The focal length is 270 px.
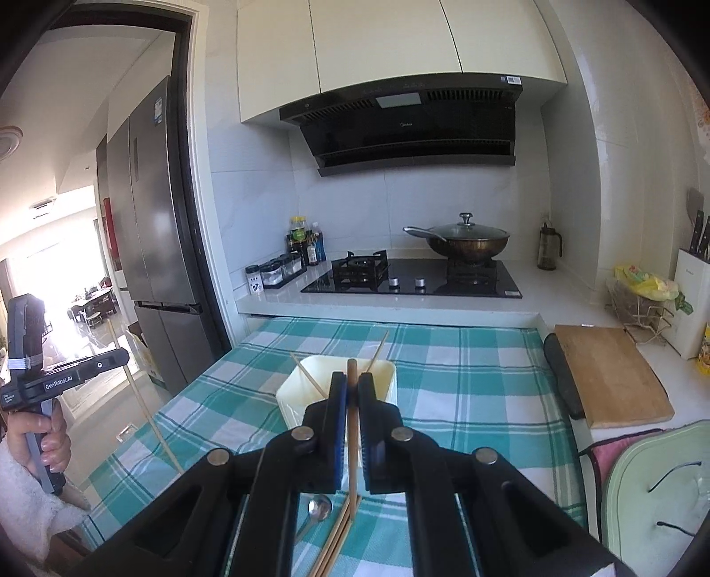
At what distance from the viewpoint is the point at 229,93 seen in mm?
774

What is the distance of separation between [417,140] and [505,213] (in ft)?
1.637

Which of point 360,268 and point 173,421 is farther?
point 360,268

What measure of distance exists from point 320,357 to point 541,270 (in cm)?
96.2

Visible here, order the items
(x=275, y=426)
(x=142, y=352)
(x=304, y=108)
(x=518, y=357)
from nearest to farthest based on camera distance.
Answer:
(x=275, y=426), (x=518, y=357), (x=304, y=108), (x=142, y=352)

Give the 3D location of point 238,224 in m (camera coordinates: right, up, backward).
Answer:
(-0.437, 0.323, -0.966)

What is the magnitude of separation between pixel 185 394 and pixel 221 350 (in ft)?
1.633

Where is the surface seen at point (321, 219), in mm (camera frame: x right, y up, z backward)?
(-147, 445, -1341)

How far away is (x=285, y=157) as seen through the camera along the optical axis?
1208mm

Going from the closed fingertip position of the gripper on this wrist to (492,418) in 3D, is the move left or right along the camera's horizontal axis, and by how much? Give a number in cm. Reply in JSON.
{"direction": "right", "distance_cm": 25.1}

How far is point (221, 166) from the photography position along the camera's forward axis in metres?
0.835

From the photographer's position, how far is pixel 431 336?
0.691m

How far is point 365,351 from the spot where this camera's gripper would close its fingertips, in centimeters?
55.3

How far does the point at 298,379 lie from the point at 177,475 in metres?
0.303

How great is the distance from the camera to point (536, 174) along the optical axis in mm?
887

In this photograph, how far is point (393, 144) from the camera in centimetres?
95.5

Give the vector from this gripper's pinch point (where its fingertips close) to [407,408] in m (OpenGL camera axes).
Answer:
(0.105, -0.153, -0.349)

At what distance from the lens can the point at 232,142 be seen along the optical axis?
2.835 feet

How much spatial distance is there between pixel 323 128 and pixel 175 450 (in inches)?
46.63

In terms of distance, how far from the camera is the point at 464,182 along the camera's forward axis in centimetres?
103.6

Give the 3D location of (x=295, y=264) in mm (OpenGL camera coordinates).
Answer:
(-244, 191, -1189)

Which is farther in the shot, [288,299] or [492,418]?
[288,299]

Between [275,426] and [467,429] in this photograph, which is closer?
[467,429]

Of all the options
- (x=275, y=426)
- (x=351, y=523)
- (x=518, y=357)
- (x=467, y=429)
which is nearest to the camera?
(x=351, y=523)

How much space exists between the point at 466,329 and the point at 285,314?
1.904 feet

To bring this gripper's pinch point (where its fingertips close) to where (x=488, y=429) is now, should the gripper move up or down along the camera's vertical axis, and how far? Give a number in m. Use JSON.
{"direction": "down", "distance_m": 0.172}

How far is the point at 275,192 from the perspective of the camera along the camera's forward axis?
1.163 m
